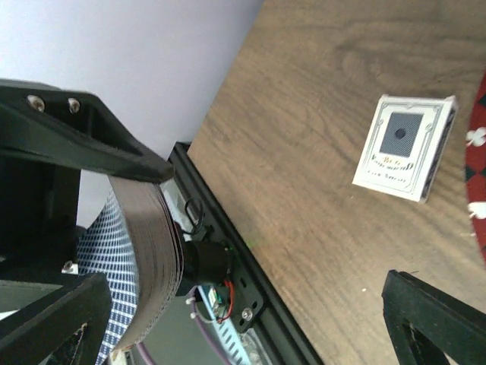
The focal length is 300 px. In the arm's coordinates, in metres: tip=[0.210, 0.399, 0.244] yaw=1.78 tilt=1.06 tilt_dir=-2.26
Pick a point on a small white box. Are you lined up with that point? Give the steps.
Small white box: at (411, 127)
Where the gripper would land if lowered straight down: (455, 283)
Offset right in the picture: about -0.002 m
Offset up in the picture: about 0.133 m
Picture right, in the arm's axes = (cos(yaw), sin(yaw)) = (cos(1.78), sin(1.78)) = (-0.208, 0.978)
Picture up, in the arm's axes = (-sin(yaw), cos(yaw)) = (-0.978, -0.208)
Move = offset right * picture right + offset up * picture up = -0.002 * (-0.208, 0.978) + 0.133 * (-0.978, -0.208) = (-0.130, -0.030) m
Target = tip + move = (0.210, 0.399) + (-0.130, -0.030) = (0.080, 0.369) m
Length of the move = sqrt((-0.130)^2 + (-0.030)^2) = 0.133 m
Lined up (within 0.02 m)? 0.133 >= 0.02, so no
